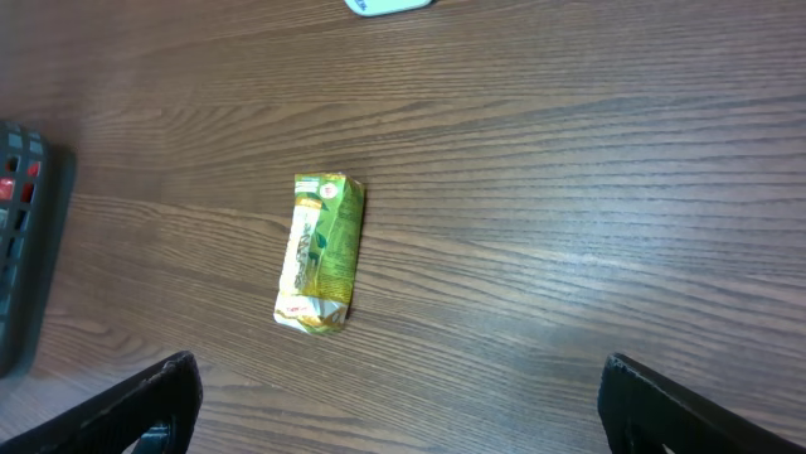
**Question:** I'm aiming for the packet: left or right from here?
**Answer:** In this image, the packet sits on the gripper's left.

